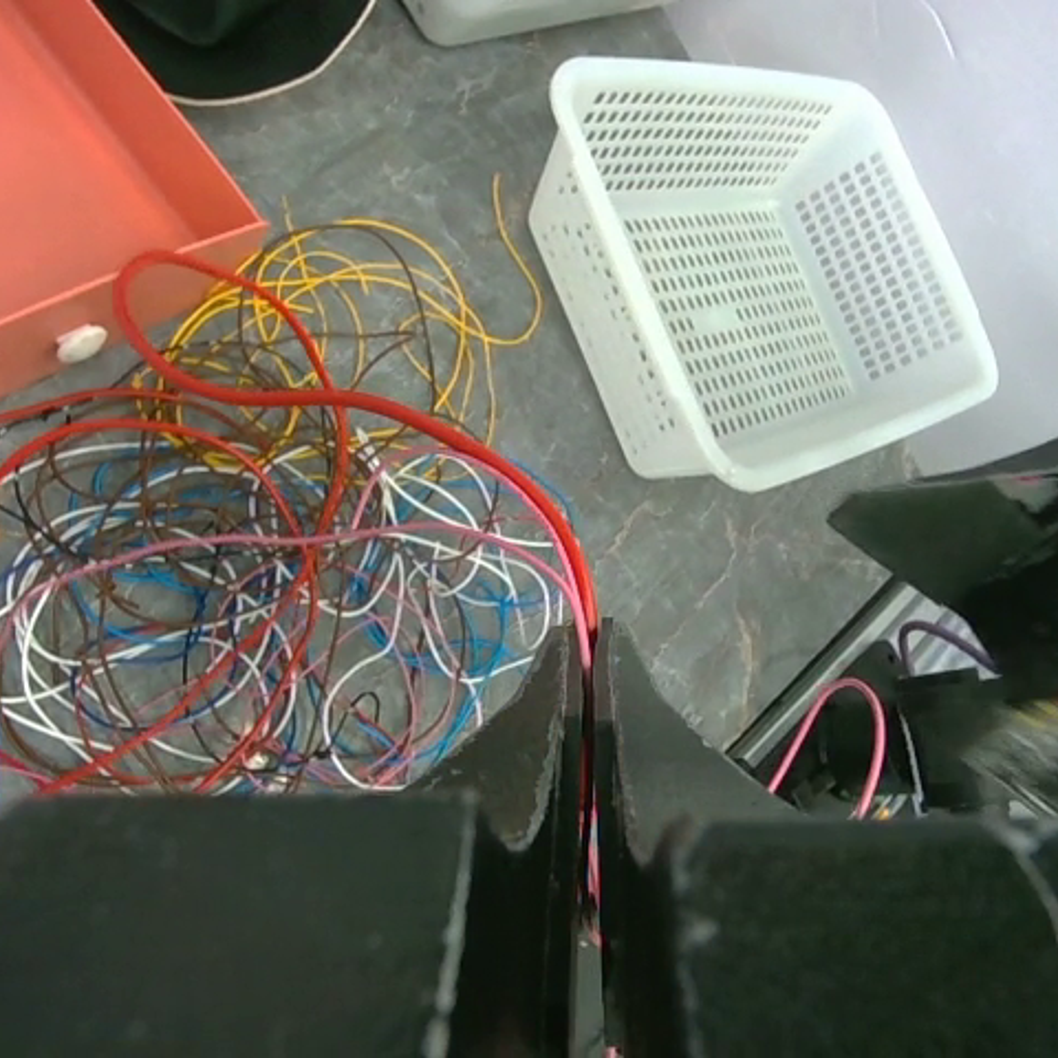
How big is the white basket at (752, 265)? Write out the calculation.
Actual size ≈ 26.6 cm
Edge pixels: (667, 63), (834, 462)
Size in the image = √((834 - 667)² + (462 - 63)²) = 433 px
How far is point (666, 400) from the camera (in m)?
0.47
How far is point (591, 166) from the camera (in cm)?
46.2
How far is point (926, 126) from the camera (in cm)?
67.1
